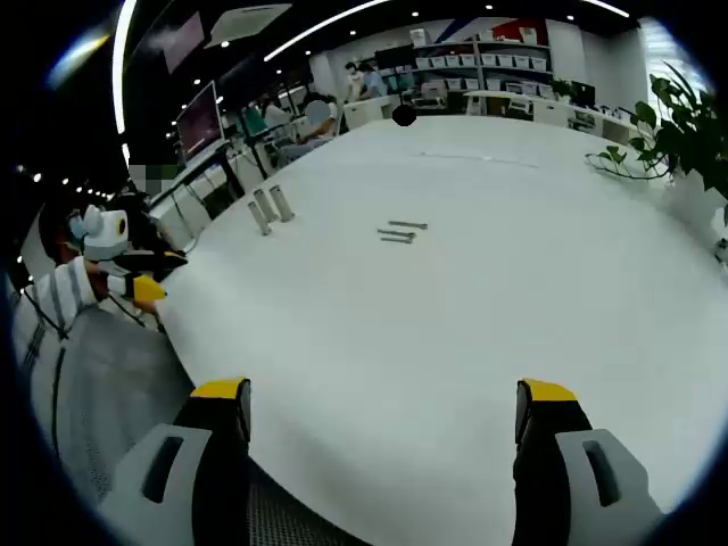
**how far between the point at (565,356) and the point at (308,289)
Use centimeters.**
25.7

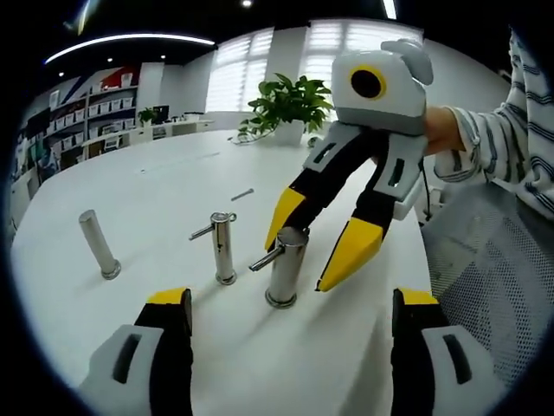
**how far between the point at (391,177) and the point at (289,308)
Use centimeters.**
12.3

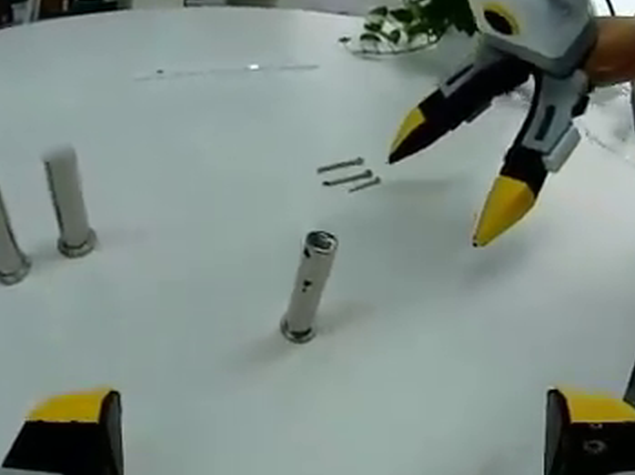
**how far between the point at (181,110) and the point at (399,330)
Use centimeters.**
31.0

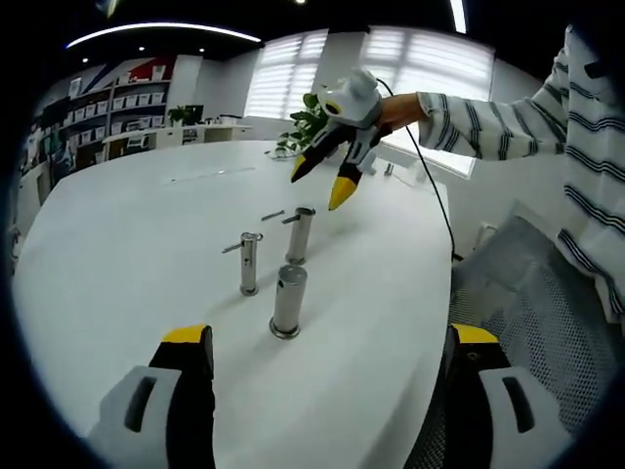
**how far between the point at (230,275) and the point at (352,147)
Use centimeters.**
22.7

